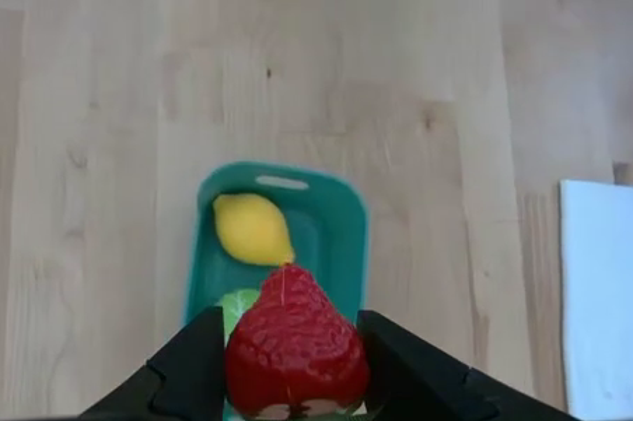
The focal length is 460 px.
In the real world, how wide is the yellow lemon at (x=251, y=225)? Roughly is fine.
4 cm.
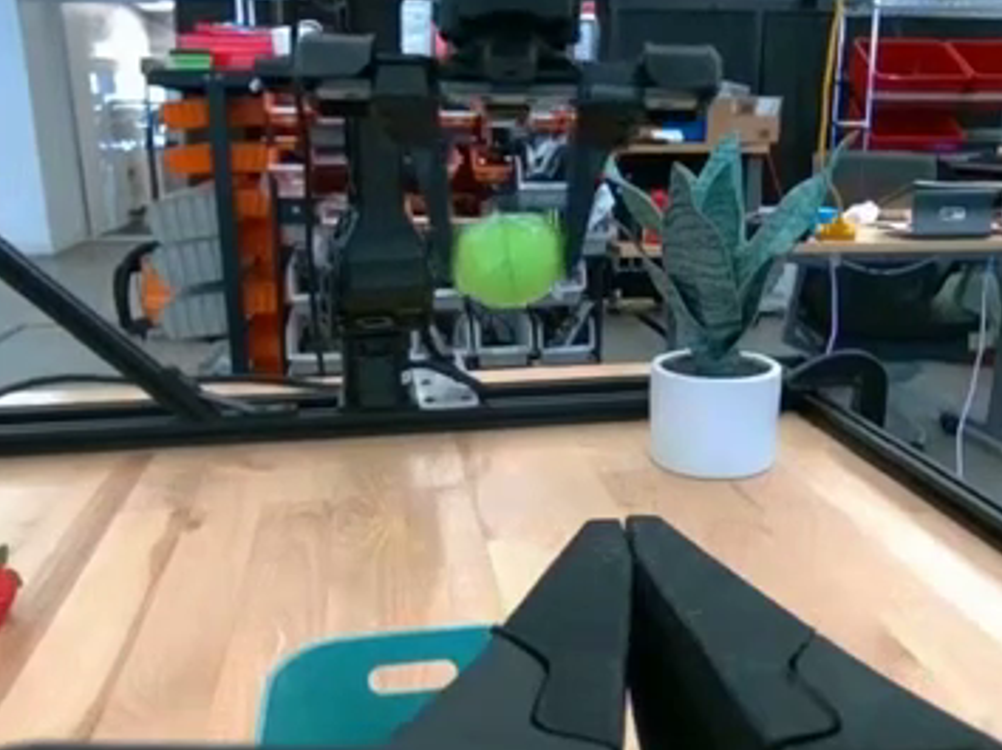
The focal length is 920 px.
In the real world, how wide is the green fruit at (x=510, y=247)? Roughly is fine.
5 cm.
